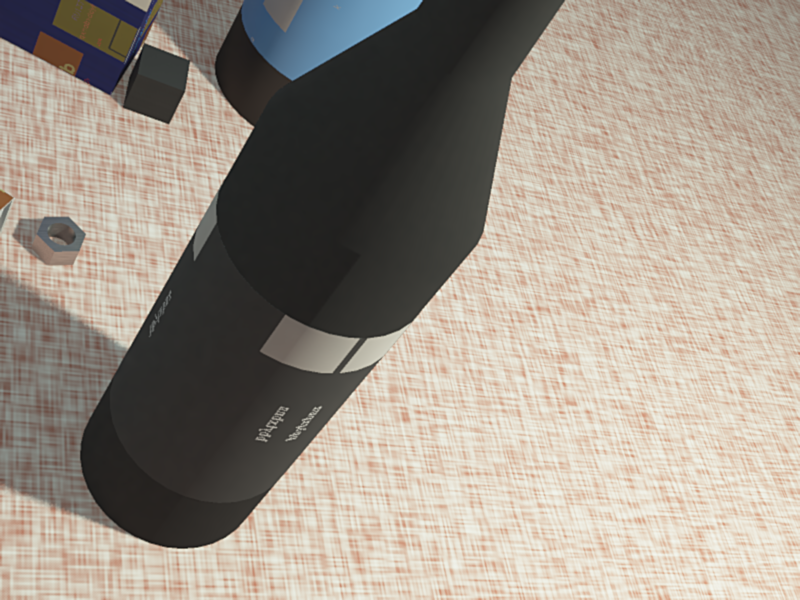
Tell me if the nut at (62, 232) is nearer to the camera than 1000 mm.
Yep.
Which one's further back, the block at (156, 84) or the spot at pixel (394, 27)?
The block at (156, 84).
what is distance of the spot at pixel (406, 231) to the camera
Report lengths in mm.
Roughly 320 mm.
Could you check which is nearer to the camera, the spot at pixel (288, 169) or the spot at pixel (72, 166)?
The spot at pixel (288, 169).
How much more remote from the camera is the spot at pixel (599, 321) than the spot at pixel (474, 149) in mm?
Roughly 348 mm.
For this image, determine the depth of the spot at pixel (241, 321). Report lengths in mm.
Roughly 353 mm.
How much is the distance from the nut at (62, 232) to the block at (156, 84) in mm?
Roughly 101 mm.
